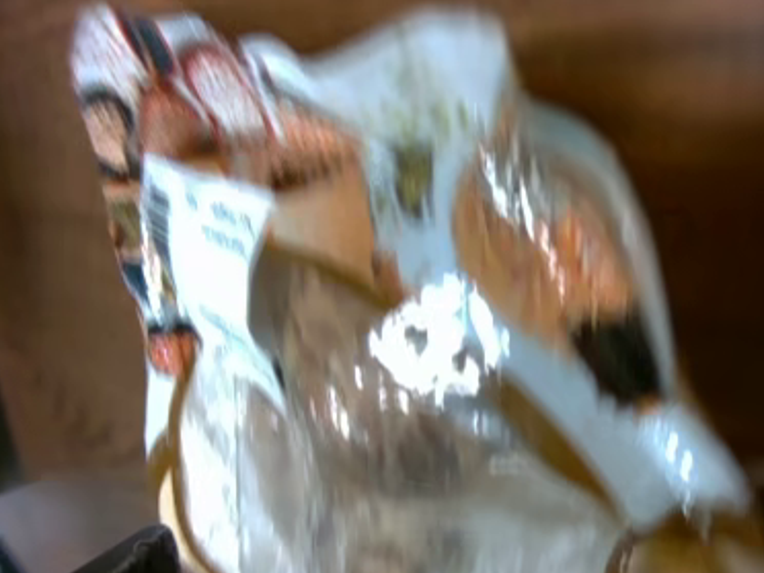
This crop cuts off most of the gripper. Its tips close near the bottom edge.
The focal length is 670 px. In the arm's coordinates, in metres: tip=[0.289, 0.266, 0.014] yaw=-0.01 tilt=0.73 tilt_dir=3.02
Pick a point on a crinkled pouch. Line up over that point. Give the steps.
Crinkled pouch: at (450, 485)
Going straight down, the gripper lands at: (459, 542)
Error right in the picture ~ -0.003 m
Error up in the picture ~ 0.009 m
Picture right, in the arm's axes = (cos(yaw), sin(yaw)) = (cos(-0.01), sin(-0.01)) = (1.000, -0.010)
Picture up, in the arm's axes = (-sin(yaw), cos(yaw)) = (0.010, 1.000)
Move = error right * picture right + error up * picture up = -0.003 * (1.000, -0.010) + 0.009 * (0.010, 1.000) = (-0.003, 0.009) m
Goal = tip + move = (0.289, 0.266) + (-0.003, 0.009) = (0.286, 0.275) m
Distance to move = sqrt((-0.003)**2 + 0.009**2) = 0.009 m
Lined up to begin with (within 0.02 m)? 0.009 < 0.02, so yes
